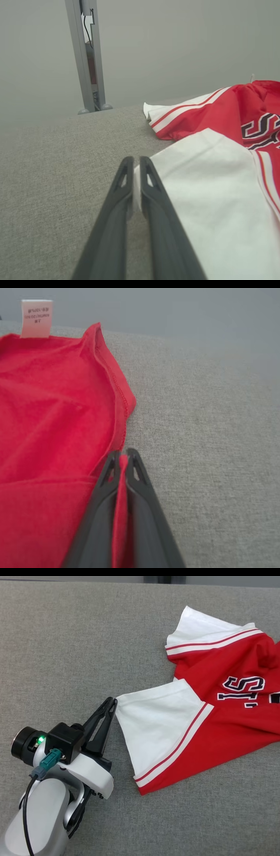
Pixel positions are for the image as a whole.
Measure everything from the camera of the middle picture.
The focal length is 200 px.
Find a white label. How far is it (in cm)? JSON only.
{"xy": [36, 318], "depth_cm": 15.1}
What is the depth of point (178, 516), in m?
0.109
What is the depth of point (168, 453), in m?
0.131
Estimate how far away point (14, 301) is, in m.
0.428
